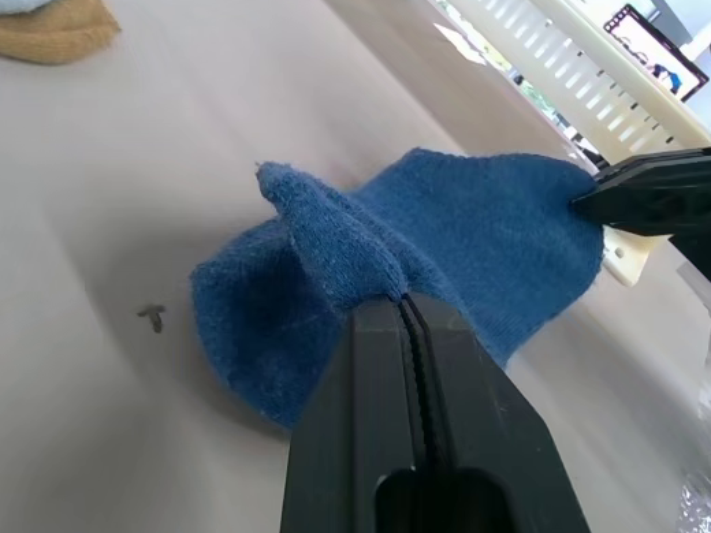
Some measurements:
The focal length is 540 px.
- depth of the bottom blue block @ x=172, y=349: not in this picture
- basket position in the image: x=554, y=51
- pixel x=564, y=254 z distance from camera: 201 mm
